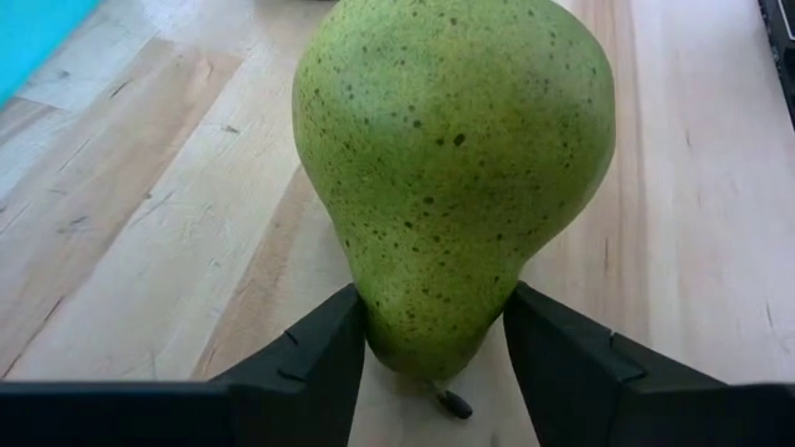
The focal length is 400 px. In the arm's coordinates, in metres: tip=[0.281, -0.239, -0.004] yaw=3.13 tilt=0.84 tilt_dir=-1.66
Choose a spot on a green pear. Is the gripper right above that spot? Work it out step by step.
Green pear: at (454, 103)
Where the gripper would land: (438, 297)
Error right in the image ~ -0.005 m (measured in the arm's xy plane; from this camera angle, the point appears right of the landing spot)
Error up in the image ~ 0.016 m
Image right, in the arm's axes = (cos(yaw), sin(yaw)) = (cos(3.13), sin(3.13)) = (-1.000, 0.012)
Image up, in the arm's axes = (-sin(yaw), cos(yaw)) = (-0.012, -1.000)
Move = error right * image right + error up * image up = -0.005 * (-1.000, 0.012) + 0.016 * (-0.012, -1.000) = (0.005, -0.016) m
Target = tip + move = (0.281, -0.239) + (0.005, -0.016) = (0.286, -0.255) m
Distance to move = sqrt(0.005**2 + (-0.016)**2) = 0.017 m
Lined up (within 0.02 m)? 0.017 < 0.02, so yes
